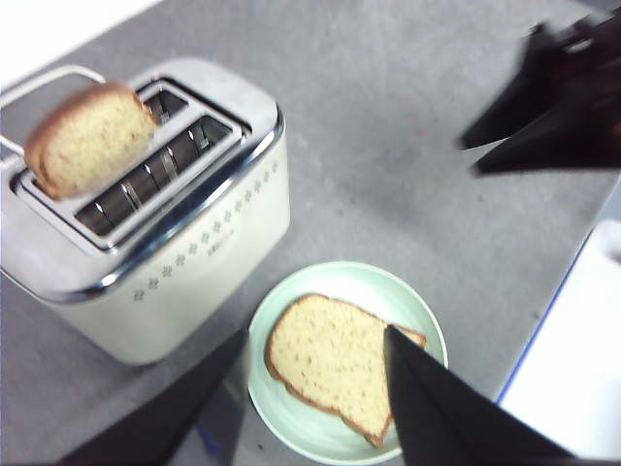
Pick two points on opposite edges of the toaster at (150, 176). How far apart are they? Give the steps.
True size ≈ 24.9 cm
Opposite edges: (40, 300), (239, 78)
Apparent size = √((239 − 40)² + (300 − 78)²) = 298 px
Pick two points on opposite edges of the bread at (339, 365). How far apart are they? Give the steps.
True size ≈ 10.7 cm
Opposite edges: (314, 406), (372, 315)
Apparent size = √((372 − 314)² + (406 − 315)²) = 108 px
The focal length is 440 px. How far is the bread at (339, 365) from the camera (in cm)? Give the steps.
Depth = focal length × true size / apparent size = 440 × 10.7 / 108 = 43.6 cm
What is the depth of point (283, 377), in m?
0.423
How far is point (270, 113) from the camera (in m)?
0.392
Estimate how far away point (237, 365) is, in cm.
10.6
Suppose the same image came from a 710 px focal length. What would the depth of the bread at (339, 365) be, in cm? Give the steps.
Depth = focal length × true size / apparent size = 710 × 10.7 / 108 = 70.3 cm
